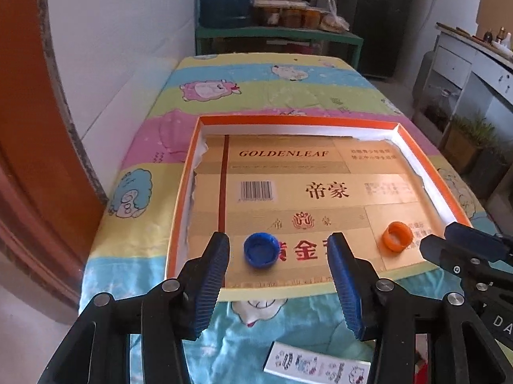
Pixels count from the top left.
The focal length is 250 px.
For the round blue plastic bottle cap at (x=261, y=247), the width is 3.0 cm.
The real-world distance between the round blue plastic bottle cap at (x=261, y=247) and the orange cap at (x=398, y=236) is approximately 13.9 cm.
